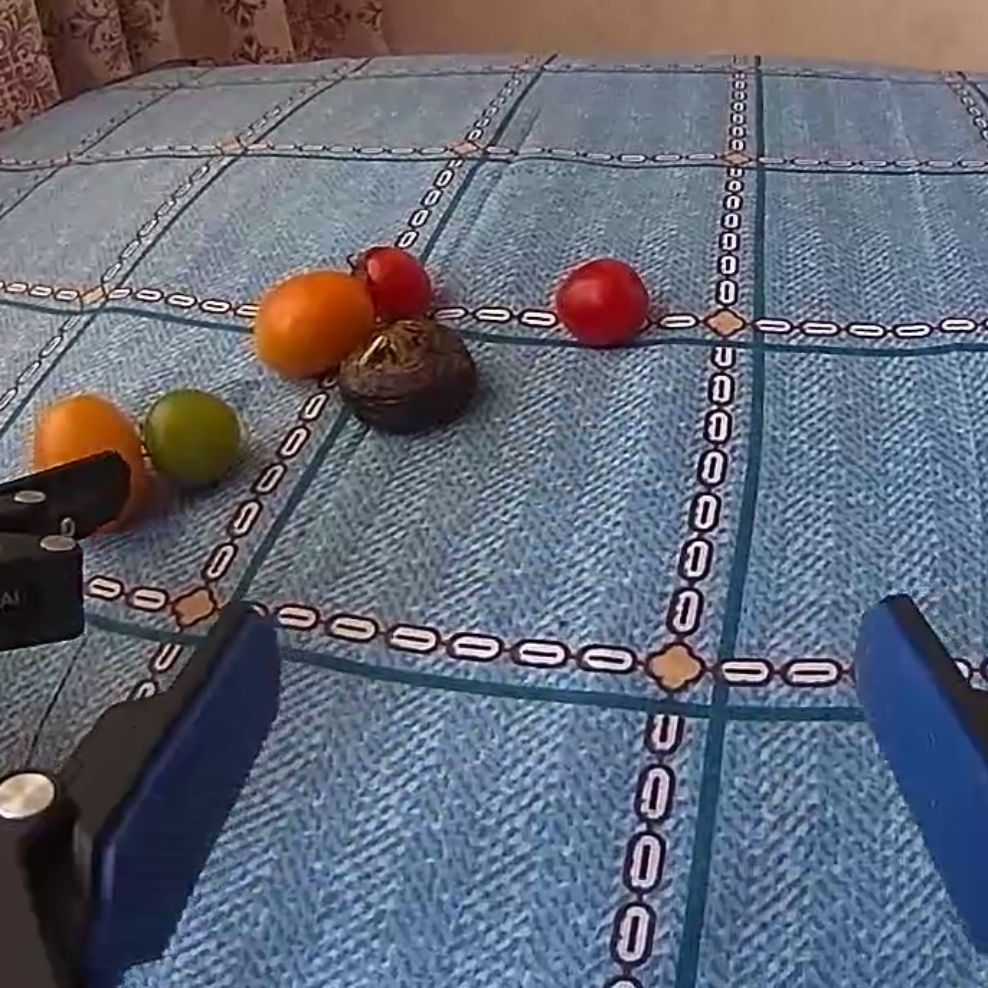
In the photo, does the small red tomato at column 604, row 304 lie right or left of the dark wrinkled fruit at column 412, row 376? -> Right
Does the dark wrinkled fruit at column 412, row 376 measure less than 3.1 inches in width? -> Yes
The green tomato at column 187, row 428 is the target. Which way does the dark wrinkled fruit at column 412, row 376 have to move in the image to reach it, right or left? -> Left
